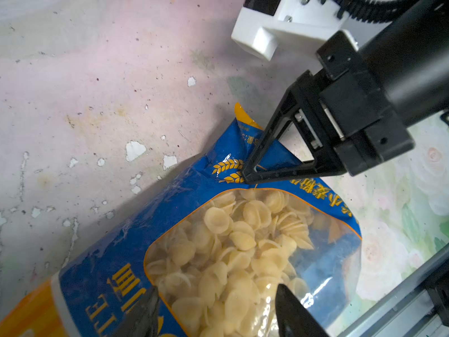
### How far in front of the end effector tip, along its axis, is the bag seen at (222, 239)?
4.4 centimetres.

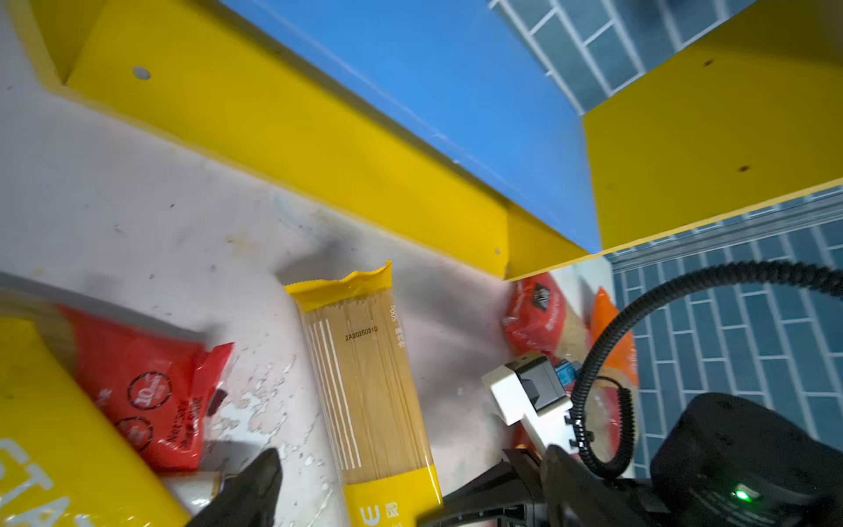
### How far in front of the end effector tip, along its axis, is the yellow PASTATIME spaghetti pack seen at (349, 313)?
12.9 centimetres.

